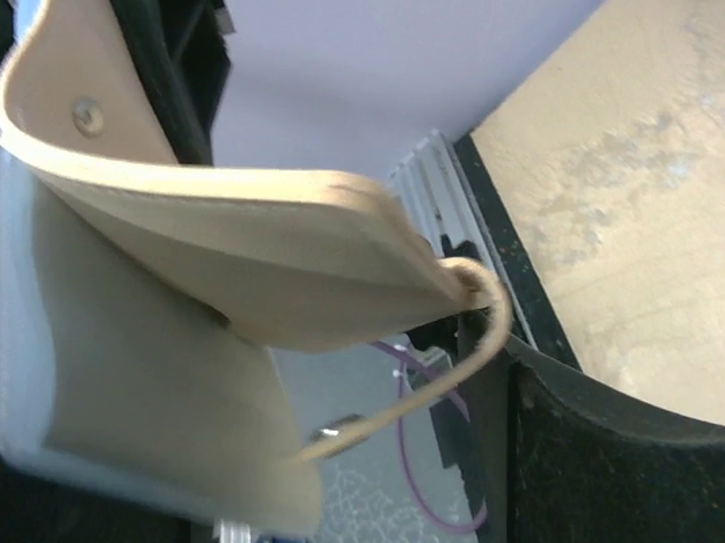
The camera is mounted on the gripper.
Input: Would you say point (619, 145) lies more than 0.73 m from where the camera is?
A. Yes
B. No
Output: B. No
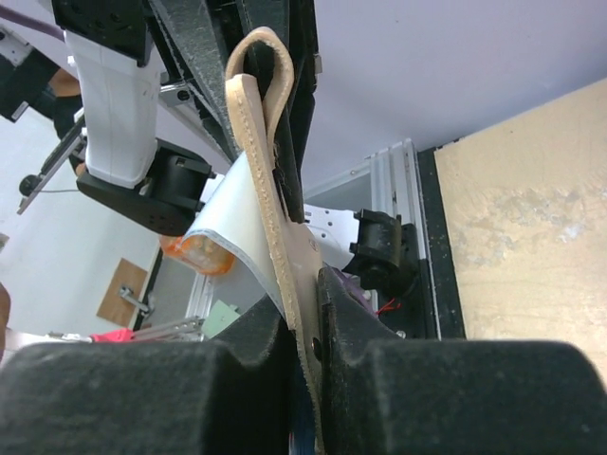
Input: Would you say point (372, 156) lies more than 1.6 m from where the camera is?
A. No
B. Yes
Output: A. No
